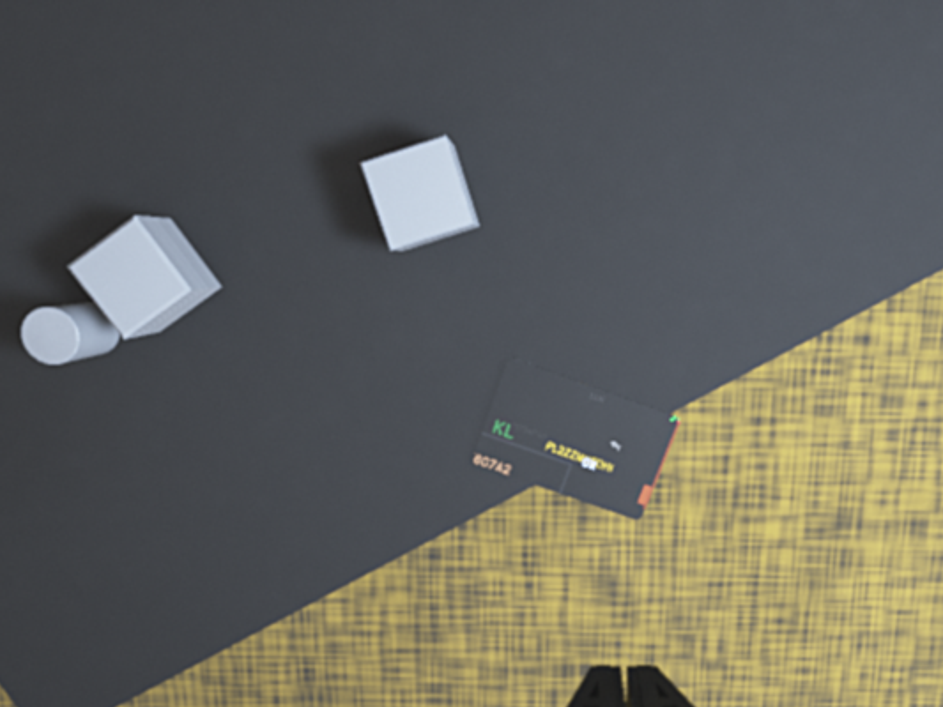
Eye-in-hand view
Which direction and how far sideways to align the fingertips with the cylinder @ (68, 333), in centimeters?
The left/right displacement of the cylinder @ (68, 333) relative to the tool tip is 21.8 cm left.
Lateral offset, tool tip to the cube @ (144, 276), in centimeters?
Laterally, the cube @ (144, 276) lies away from the gripper tips by 18.4 cm left.
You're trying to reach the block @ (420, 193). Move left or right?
From the hand's current position, the block @ (420, 193) is to the left.
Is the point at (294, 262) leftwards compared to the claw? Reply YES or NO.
YES
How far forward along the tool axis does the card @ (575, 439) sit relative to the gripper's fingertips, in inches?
The approach-axis offset between the TCP and the card @ (575, 439) is 9.4 in.
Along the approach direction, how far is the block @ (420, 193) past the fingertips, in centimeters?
Along the tool axis, the block @ (420, 193) sits beyond the tool tip by 20.1 cm.
